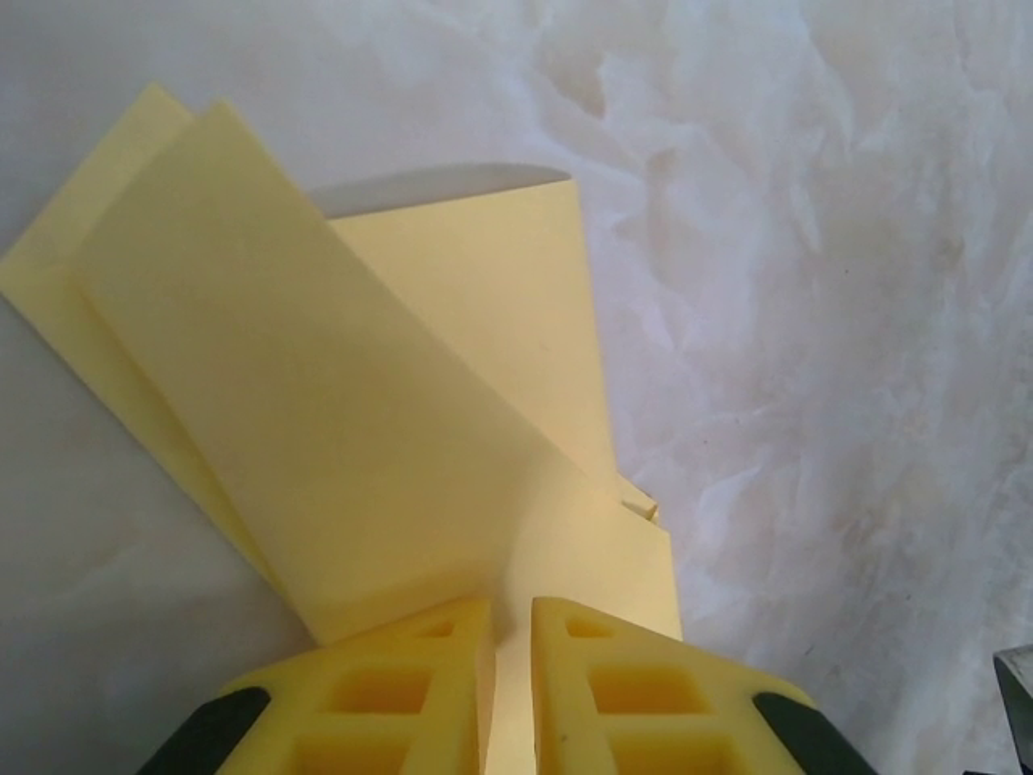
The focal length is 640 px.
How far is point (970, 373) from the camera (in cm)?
20.6
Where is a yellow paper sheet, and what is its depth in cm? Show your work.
Pixel: (393, 488)
Endpoints: (263, 553), (455, 355)
Size in pixels = sqrt((455 - 263)^2 + (553 - 355)^2) = 276 px
Actual size: about 3.4 cm
Depth = focal length * actual size / size in pixels = 640 * 3.4 / 276 = 7.9 cm
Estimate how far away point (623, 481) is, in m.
0.109
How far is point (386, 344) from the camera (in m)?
0.078
